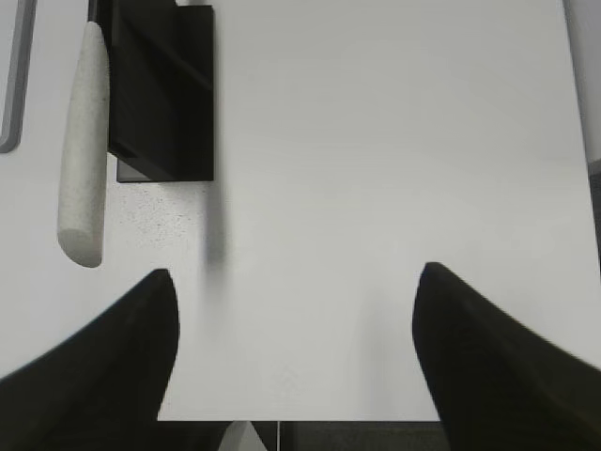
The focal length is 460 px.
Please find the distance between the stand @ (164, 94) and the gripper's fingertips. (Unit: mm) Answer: The stand @ (164, 94) is 276 millimeters away.
